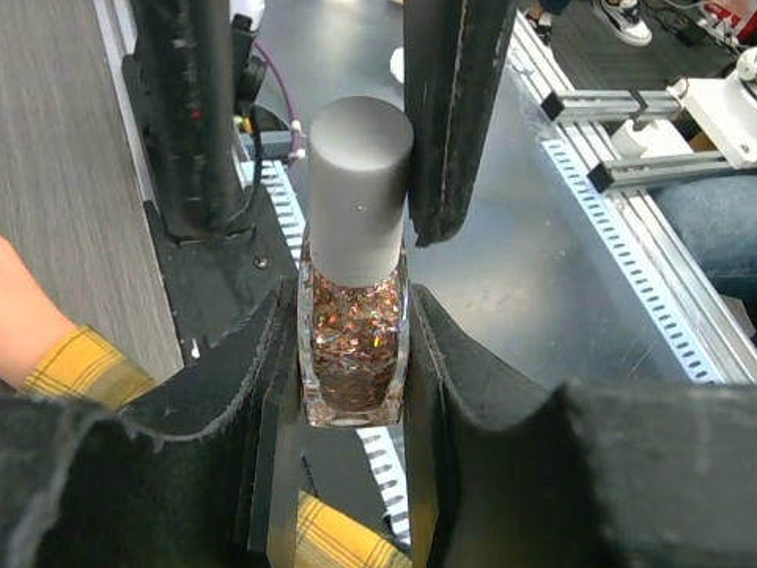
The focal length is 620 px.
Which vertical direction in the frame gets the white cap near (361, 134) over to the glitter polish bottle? Down
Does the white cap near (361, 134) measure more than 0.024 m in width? No
